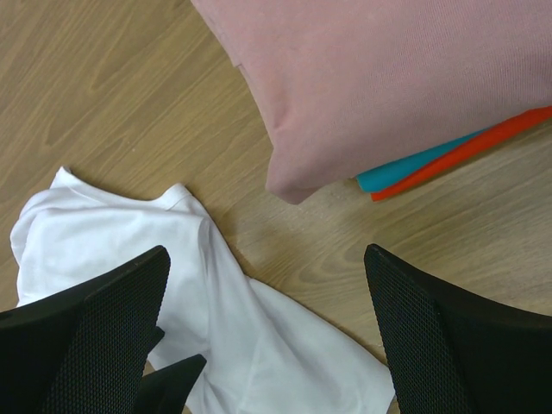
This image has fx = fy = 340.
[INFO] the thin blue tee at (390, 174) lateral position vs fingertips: Right: 7 cm
